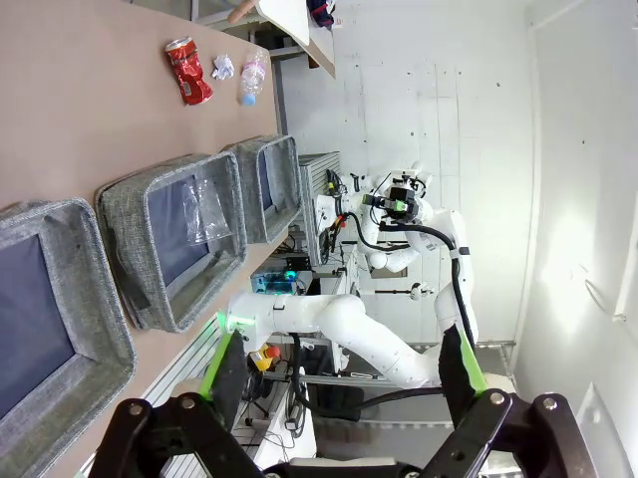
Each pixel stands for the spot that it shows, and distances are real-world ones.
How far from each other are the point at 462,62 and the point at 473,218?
1626mm

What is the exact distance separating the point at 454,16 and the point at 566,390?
361.0cm

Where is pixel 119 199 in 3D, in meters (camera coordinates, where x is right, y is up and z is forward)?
(-0.253, 0.057, 0.400)

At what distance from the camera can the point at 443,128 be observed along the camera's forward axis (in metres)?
3.371

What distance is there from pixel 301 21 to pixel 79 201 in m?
1.343

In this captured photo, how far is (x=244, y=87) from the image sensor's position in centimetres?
81.5

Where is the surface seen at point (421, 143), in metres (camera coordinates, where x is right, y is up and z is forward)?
(0.999, 1.024, 3.465)

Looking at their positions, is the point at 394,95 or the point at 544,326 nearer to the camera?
the point at 544,326

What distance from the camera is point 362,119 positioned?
3510 mm

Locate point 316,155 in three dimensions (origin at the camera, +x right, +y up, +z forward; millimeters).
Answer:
(-41, 671, 2655)

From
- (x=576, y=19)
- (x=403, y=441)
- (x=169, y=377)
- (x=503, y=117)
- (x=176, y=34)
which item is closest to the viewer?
(x=176, y=34)

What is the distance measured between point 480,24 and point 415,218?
10.340 feet

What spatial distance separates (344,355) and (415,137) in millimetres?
2238

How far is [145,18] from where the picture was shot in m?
0.458

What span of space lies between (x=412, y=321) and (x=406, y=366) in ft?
10.577

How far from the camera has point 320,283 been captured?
3.202 meters

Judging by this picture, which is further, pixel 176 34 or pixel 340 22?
pixel 340 22

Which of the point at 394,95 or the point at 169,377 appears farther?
the point at 394,95

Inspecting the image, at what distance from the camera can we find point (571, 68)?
209.8 cm

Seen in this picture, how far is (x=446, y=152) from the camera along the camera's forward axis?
11.272 ft

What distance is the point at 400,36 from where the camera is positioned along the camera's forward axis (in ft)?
10.348

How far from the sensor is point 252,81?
0.816m

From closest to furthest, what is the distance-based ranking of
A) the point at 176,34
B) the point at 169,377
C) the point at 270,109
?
the point at 176,34, the point at 169,377, the point at 270,109
